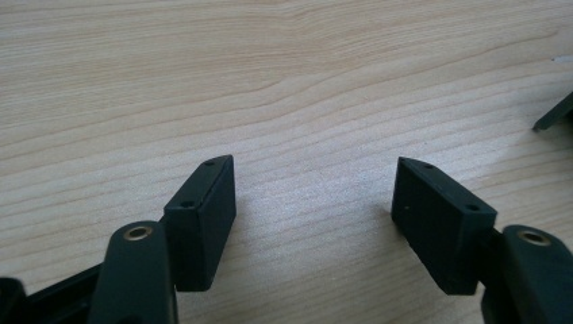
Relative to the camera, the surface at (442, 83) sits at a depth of 14 cm.
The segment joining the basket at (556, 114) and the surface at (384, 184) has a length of 8 cm.
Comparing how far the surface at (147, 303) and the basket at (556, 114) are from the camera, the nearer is the surface at (147, 303).
